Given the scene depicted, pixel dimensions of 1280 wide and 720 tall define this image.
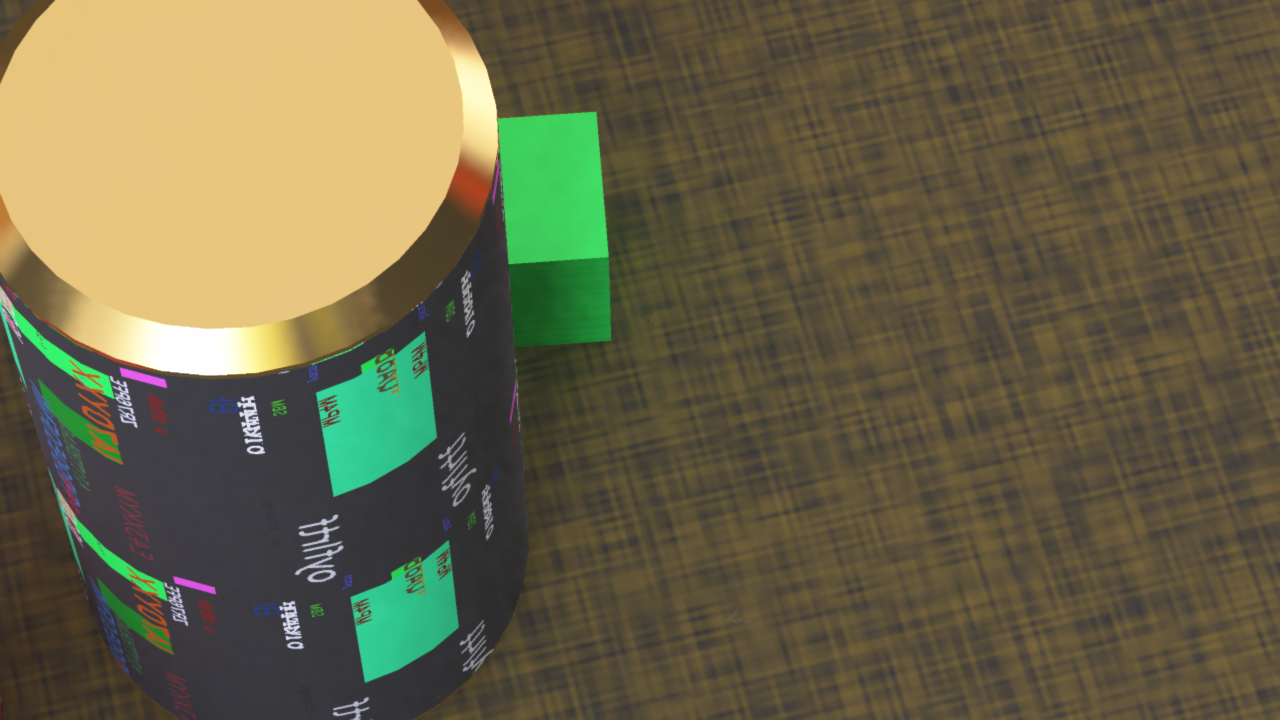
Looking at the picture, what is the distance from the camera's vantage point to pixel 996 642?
0.59 m

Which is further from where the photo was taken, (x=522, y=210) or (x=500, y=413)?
(x=522, y=210)

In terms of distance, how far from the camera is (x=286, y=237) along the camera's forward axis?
480 mm

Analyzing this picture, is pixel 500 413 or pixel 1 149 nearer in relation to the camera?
pixel 1 149

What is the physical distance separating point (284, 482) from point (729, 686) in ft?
0.35

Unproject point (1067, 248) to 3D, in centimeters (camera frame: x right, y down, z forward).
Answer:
(6.7, -1.7, 62.0)

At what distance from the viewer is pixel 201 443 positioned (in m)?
0.49

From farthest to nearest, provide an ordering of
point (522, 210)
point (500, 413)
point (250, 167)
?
1. point (522, 210)
2. point (500, 413)
3. point (250, 167)

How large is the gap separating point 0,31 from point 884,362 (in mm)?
153

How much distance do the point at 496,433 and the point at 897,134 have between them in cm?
12.2

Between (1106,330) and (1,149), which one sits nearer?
(1,149)

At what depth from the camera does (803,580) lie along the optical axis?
23.34 inches

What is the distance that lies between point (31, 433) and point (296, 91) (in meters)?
0.13

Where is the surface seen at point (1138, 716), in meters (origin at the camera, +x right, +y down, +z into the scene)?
(0.073, 0.052, 0.582)

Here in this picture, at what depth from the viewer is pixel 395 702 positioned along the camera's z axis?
1.867ft

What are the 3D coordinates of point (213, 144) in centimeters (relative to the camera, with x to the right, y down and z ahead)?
(-5.2, -2.6, 48.7)

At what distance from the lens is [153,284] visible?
1.567 ft

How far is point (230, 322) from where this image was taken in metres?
0.47

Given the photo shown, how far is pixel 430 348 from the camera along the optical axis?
492 mm

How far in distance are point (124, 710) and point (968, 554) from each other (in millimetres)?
127

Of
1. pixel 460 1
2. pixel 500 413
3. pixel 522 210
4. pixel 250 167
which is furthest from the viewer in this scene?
pixel 460 1

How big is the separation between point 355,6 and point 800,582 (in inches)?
5.39

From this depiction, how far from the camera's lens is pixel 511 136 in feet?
1.97
